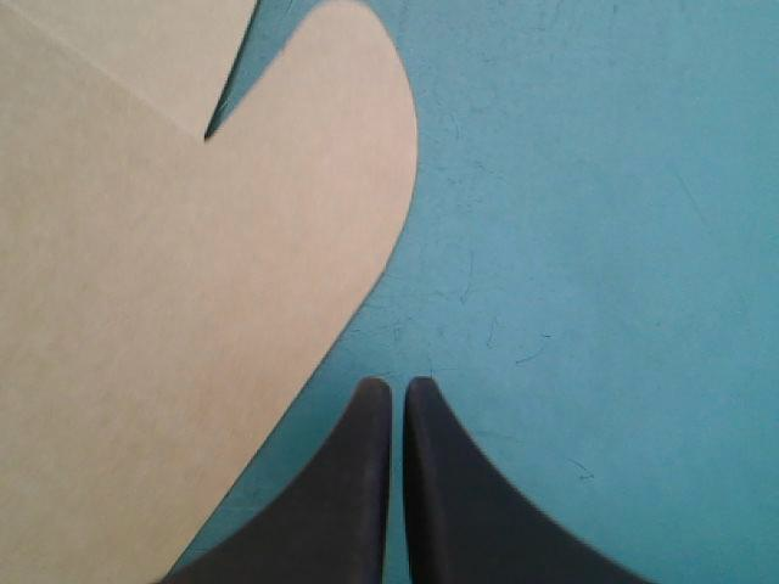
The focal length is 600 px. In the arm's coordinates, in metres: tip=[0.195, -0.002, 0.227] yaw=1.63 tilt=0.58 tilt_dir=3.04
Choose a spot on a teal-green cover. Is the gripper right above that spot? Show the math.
Teal-green cover: at (584, 183)
Going straight down, the gripper lands at: (353, 403)
Error right in the image ≈ 0.112 m
Error up in the image ≈ 0.109 m
Image right, in the arm's axes = (cos(yaw), sin(yaw)) = (cos(1.63), sin(1.63)) = (-0.059, 0.998)
Image up, in the arm's axes = (-sin(yaw), cos(yaw)) = (-0.998, -0.059)
Move = error right × image right + error up × image up = 0.112 × (-0.059, 0.998) + 0.109 × (-0.998, -0.059) = (-0.115, 0.105) m
Goal = tip + move = (0.195, -0.002) + (-0.115, 0.105) = (0.080, 0.103) m
Length of the move = √((-0.115)² + 0.105²) = 0.156 m
Lined up (within 0.02 m)? 0.156 ≥ 0.02, so no
